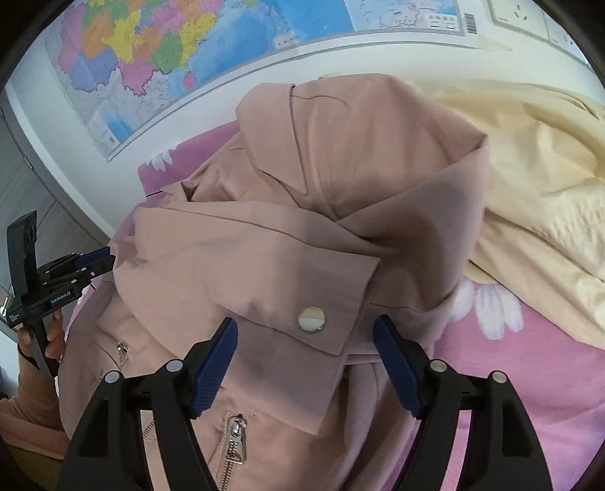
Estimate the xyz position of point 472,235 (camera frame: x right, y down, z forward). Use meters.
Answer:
(0.071, -0.008, 0.078)

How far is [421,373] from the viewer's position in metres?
0.065

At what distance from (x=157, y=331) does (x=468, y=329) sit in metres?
0.222

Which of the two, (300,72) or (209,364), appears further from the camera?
(300,72)

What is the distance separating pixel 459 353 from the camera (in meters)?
0.108

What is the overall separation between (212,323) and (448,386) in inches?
5.11

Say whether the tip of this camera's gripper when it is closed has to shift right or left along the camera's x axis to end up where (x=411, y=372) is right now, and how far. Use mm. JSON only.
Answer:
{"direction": "right", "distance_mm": 36}

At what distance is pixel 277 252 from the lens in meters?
0.130

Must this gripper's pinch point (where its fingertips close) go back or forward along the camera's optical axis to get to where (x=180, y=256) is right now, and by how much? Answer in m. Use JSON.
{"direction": "forward", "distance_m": 0.034}

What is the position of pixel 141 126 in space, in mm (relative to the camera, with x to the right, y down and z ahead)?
(-376, -302, 385)

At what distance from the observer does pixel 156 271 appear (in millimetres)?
172

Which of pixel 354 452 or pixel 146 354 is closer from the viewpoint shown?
pixel 354 452

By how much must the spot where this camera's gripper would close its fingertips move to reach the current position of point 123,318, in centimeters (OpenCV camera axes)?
(-21.6, 3.9, 8.2)

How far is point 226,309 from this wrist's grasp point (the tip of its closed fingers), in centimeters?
4.8

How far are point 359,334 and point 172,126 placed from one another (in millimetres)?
500

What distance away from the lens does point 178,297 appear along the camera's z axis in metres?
0.154

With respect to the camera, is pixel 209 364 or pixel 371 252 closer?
pixel 209 364

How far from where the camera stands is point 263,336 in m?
0.119

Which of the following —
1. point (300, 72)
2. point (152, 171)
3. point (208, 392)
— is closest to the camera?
point (208, 392)

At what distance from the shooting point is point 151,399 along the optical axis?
0.049m

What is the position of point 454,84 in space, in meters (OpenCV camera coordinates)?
(0.180, -0.204, 0.175)

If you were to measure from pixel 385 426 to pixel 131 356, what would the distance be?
9.00 inches

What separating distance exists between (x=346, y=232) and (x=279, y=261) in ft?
0.132

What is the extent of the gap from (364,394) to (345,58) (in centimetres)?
32.9

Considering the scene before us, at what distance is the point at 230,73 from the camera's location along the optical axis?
25.8cm

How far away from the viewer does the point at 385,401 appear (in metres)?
0.099

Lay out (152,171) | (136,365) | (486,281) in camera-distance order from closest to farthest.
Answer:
(486,281) < (136,365) < (152,171)
